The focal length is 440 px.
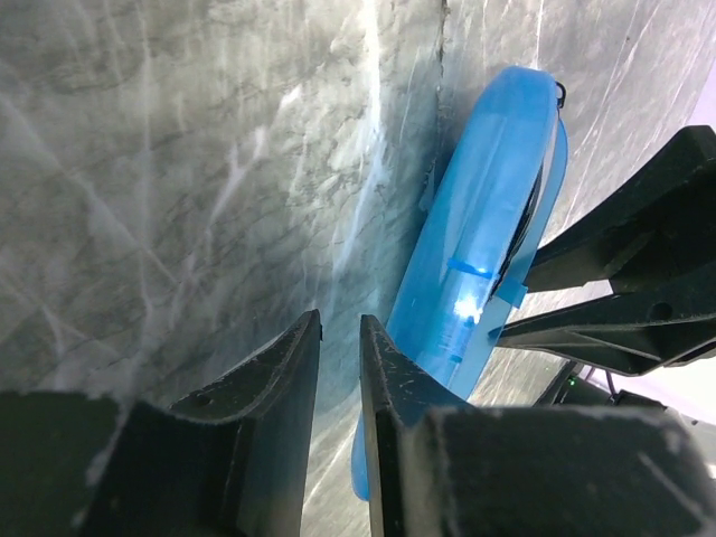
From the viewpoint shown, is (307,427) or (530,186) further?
(530,186)

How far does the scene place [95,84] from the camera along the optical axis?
83 millimetres

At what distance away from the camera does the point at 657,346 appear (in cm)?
20.4

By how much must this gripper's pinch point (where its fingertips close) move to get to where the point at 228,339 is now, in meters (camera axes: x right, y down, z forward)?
(-0.034, 0.003, -0.014)

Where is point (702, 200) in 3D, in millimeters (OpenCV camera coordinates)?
(147, -30, 185)

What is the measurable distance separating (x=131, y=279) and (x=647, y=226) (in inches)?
8.56

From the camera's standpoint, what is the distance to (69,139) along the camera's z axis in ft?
0.28

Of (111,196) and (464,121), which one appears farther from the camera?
(464,121)

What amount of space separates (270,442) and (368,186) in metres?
0.11

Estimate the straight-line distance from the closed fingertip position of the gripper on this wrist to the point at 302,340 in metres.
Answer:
0.04

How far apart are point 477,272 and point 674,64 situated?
1.326ft

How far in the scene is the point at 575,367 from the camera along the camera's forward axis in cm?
64.2

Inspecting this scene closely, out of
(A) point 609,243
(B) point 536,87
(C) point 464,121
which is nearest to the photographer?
(B) point 536,87

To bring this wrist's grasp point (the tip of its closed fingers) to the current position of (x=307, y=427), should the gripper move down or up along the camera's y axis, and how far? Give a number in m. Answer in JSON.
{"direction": "down", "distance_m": 0.019}

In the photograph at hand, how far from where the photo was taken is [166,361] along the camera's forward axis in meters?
0.12

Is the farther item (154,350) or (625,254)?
(625,254)

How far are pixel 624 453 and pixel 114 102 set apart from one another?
99 mm

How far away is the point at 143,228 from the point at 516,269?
154 millimetres

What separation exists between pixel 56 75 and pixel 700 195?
0.23 metres

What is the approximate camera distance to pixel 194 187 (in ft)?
0.35

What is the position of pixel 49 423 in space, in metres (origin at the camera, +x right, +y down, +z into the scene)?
(-0.023, 0.012, 0.033)

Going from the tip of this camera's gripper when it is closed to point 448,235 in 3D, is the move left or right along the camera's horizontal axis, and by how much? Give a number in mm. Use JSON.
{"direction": "right", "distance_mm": 38}

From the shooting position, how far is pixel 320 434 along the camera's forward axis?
0.659ft

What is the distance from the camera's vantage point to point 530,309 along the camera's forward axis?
0.38 meters

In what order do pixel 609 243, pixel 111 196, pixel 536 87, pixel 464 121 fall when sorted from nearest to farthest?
pixel 111 196 → pixel 536 87 → pixel 464 121 → pixel 609 243

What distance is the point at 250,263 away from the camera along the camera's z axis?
0.13 m

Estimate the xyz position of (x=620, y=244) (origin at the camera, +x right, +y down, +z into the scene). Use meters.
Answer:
(0.131, -0.013, 0.216)
